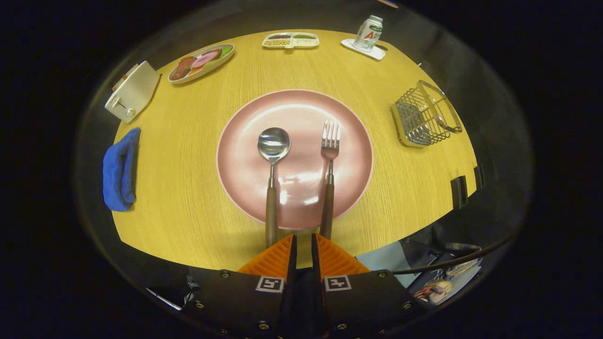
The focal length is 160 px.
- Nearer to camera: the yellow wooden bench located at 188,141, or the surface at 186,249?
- The surface at 186,249.
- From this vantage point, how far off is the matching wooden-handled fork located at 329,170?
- 0.200 m.
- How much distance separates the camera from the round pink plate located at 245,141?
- 0.205 m.
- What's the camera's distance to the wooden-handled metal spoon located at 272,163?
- 0.197 m.
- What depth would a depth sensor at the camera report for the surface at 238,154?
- 0.199 m.
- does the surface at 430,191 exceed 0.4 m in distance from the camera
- No.
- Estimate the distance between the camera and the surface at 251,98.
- 0.241 m.
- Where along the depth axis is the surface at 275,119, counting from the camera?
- 0.216 m.
